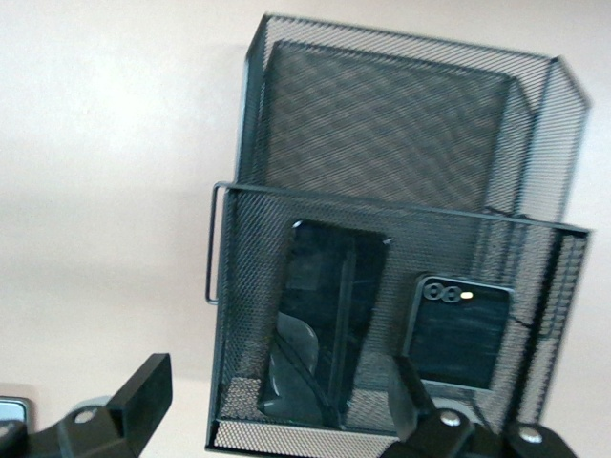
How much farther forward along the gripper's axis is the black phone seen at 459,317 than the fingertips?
9.9 cm
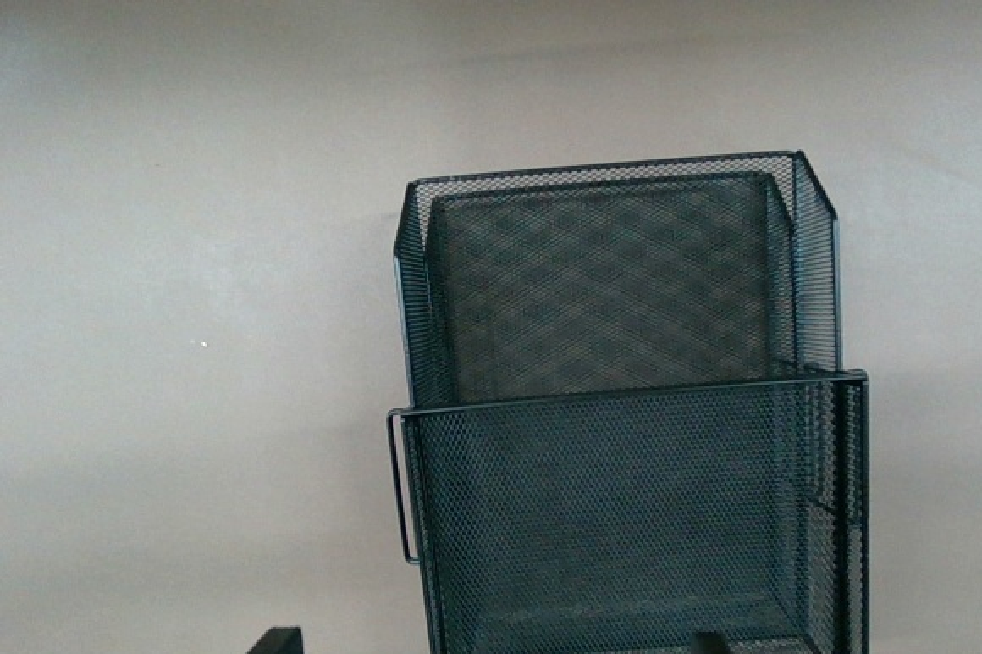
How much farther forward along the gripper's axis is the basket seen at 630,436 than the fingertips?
33.5 cm
